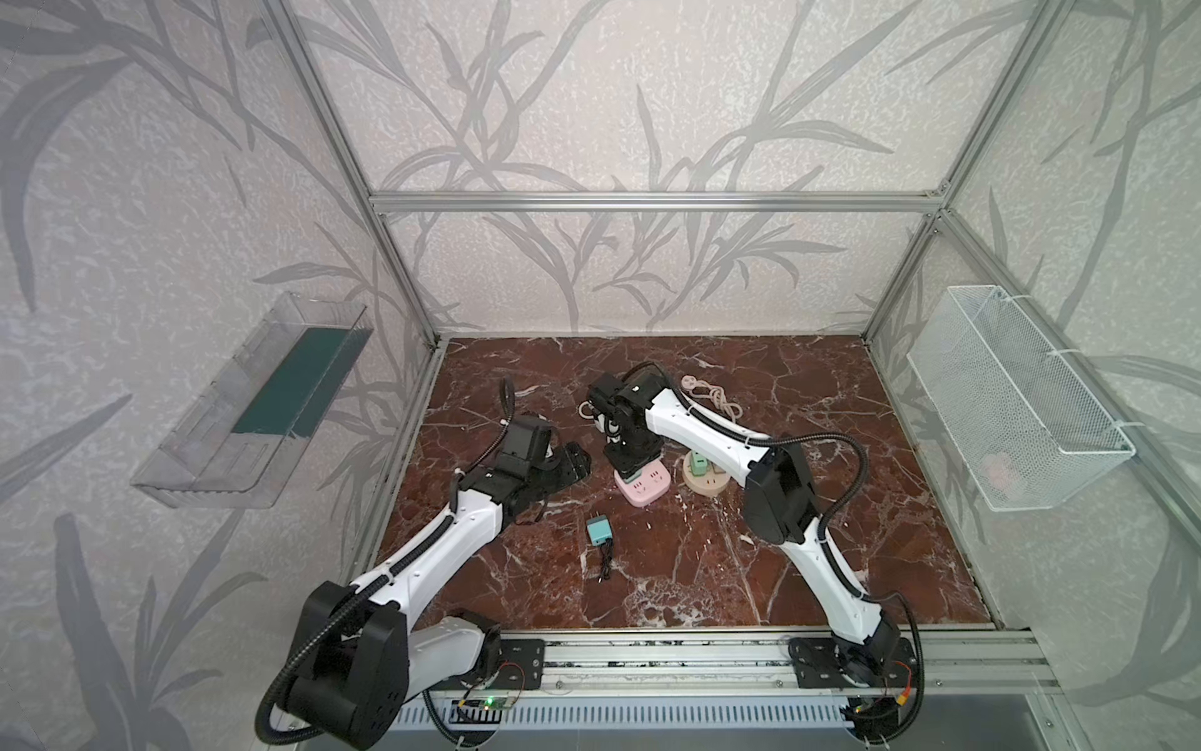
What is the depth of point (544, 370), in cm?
116.7
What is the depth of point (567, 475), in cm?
76.7
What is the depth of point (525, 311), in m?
1.225
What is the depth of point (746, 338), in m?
1.260
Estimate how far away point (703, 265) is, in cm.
112.3
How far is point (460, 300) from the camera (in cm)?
119.4
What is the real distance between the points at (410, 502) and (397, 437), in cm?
22.0
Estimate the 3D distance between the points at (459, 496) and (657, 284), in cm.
75.6
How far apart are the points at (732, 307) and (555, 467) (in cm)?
69.6
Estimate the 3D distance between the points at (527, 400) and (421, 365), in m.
0.358
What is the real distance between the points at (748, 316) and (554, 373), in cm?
54.2
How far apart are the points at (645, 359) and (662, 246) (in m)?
0.288
